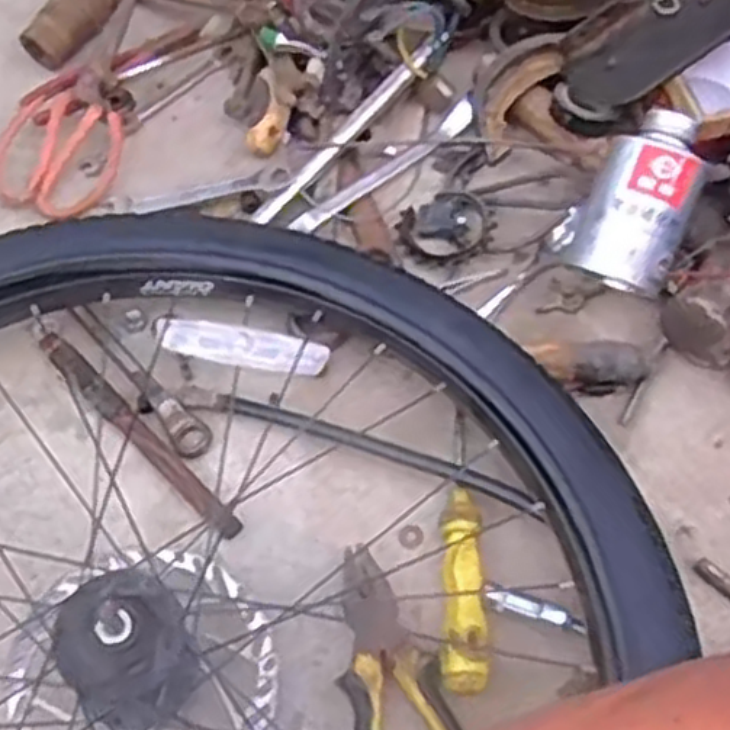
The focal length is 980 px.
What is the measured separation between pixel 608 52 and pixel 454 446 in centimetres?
30.2

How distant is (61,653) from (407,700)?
0.637 feet

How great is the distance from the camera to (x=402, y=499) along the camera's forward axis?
0.624 m

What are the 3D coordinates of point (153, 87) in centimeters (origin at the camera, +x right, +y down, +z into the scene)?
(-17.3, -22.6, 78.9)

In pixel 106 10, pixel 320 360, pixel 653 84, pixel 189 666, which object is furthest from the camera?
pixel 106 10

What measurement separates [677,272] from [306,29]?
0.314 meters

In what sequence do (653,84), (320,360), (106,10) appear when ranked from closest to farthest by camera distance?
(320,360) → (653,84) → (106,10)

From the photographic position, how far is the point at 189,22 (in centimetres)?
80.4

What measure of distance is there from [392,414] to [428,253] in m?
0.123

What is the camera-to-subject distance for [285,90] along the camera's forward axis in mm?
728

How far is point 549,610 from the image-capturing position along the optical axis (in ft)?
1.898

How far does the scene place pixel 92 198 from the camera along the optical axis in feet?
2.462

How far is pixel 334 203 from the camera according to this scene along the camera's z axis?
0.698 m

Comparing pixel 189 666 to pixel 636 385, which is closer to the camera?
pixel 189 666

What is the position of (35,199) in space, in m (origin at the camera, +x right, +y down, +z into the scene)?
(-0.251, -0.126, 0.732)

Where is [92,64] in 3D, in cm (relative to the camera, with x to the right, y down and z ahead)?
(-21.6, -23.7, 76.0)

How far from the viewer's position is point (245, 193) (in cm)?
72.7

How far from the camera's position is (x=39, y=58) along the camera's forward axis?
0.796 metres

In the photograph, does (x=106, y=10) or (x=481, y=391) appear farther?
(x=106, y=10)

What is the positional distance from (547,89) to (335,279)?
0.242m

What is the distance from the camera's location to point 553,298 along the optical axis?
27.11 inches

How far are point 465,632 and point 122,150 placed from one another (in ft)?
1.491

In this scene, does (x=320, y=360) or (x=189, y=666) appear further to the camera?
(x=320, y=360)
